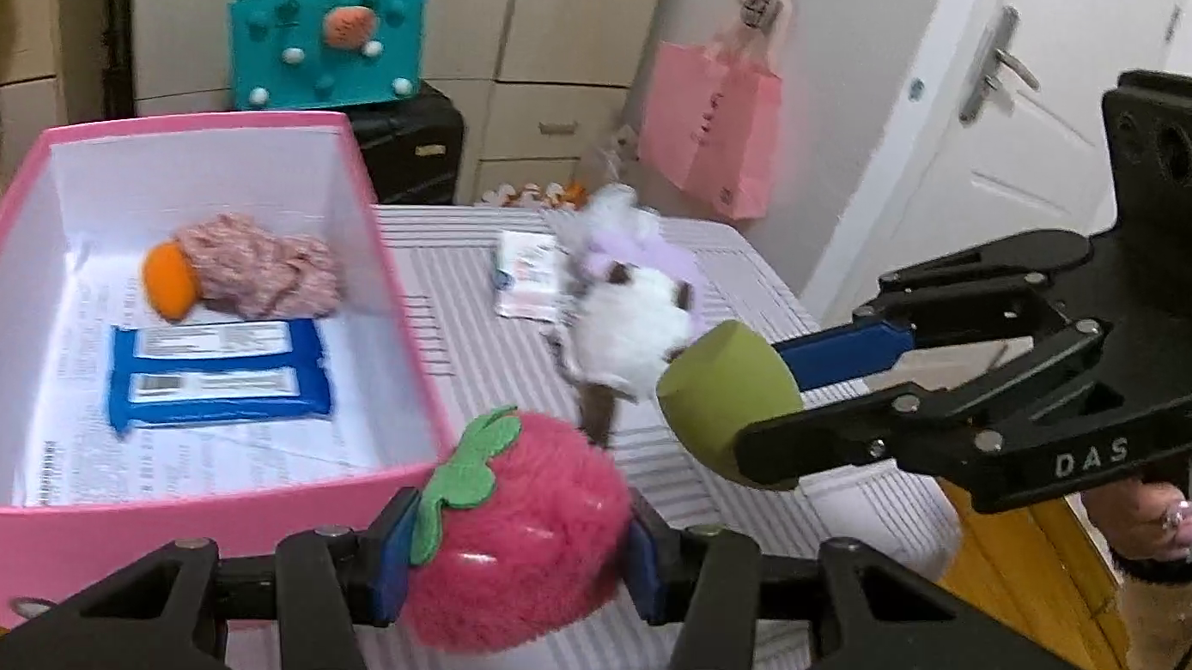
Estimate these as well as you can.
1. Splitting the image with a vertical line between the fluffy red strawberry toy and the orange ball, is the fluffy red strawberry toy in the left or right part?
right
2. Were this image turned on its side counterclockwise, would the small packet at (528,263) be shown below or above the orange ball?
above
3. If a printer prints this photo starting from its top edge, which of the fluffy red strawberry toy or the orange ball gets printed first?
the orange ball
4. If I tell someone to run a cable straight from the camera to one object, which needs less cable, the fluffy red strawberry toy or the small packet at (528,263)?
the fluffy red strawberry toy
5. If you spun the picture half a turn, which of the white plush or the fluffy red strawberry toy would sit lower in the frame?
the white plush
6. Suppose a lens blur is added that grows stronger with distance from the camera. Which of the fluffy red strawberry toy or the small packet at (528,263) would be less blurred?
the fluffy red strawberry toy
